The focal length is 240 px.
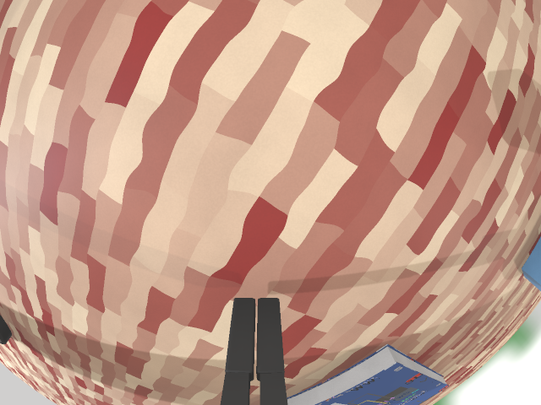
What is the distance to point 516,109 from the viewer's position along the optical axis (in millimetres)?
79

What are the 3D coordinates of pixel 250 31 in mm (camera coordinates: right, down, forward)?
(-7, -60, 68)

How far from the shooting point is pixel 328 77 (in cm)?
7.5

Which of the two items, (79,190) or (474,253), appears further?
(474,253)

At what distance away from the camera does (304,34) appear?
0.226 feet

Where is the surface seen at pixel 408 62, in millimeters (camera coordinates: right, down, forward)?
(56, -57, 73)

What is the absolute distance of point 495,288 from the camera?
13.6 centimetres

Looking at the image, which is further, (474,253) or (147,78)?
(474,253)

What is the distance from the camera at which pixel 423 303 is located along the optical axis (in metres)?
0.124

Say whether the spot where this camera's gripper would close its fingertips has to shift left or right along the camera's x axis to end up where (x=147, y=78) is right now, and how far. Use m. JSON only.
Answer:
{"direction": "left", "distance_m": 0.039}

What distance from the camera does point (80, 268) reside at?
3.87 inches

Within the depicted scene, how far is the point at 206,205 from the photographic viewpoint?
0.090m

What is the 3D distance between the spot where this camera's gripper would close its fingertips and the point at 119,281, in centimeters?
7.3

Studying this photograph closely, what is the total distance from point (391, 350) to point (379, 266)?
0.092m

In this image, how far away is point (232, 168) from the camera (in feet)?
0.280

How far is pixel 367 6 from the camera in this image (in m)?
0.064

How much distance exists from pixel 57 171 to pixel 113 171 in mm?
36

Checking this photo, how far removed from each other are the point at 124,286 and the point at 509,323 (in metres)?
0.452

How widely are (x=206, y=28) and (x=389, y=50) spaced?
0.069 metres

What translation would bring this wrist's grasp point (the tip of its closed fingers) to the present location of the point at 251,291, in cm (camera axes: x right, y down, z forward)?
(-0.3, -0.2, 0.9)

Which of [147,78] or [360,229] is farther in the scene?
[360,229]

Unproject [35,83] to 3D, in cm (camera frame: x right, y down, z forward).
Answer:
(-11.1, -5.6, 6.2)

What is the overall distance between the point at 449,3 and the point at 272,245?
5.76 inches

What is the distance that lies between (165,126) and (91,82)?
0.041 m
